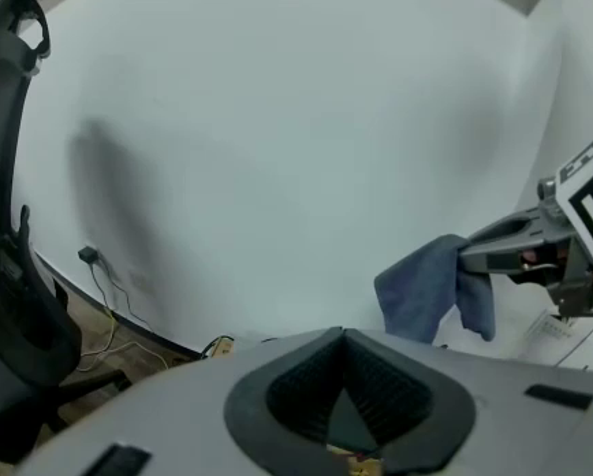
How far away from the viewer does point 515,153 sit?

Close to 250 mm.

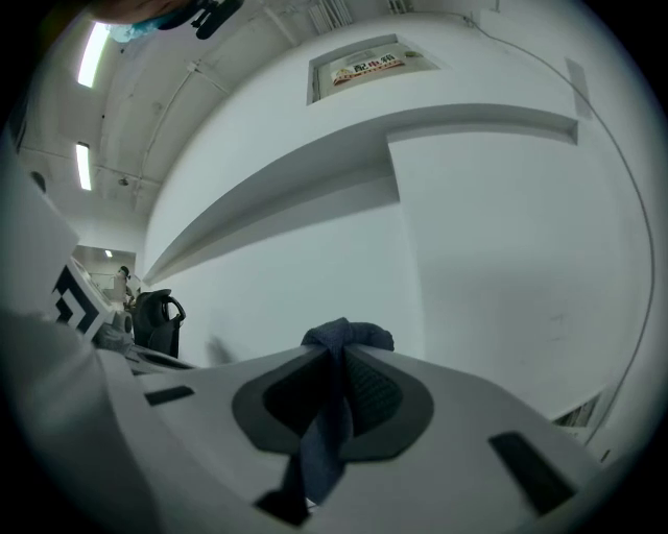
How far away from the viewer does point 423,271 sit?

Close to 273 mm.

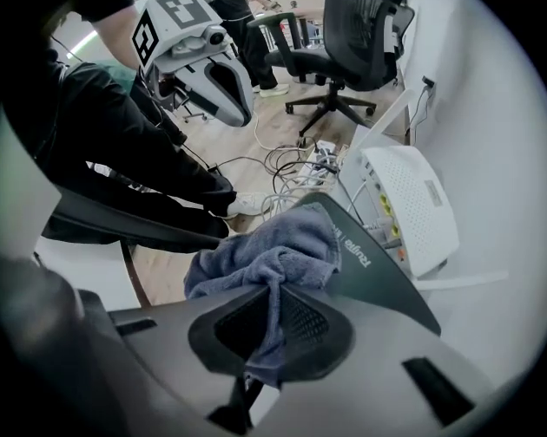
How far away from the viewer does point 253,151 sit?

Close to 783 mm.

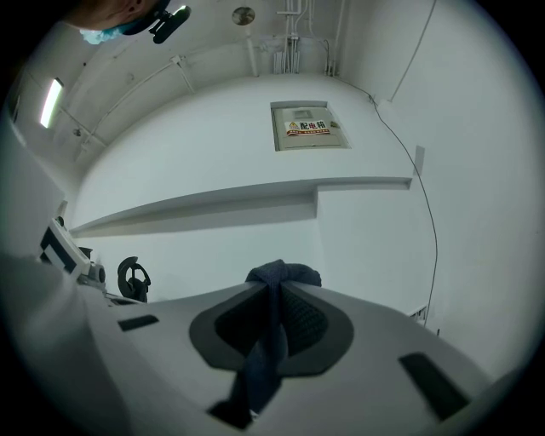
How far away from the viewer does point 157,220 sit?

Close to 764 mm.

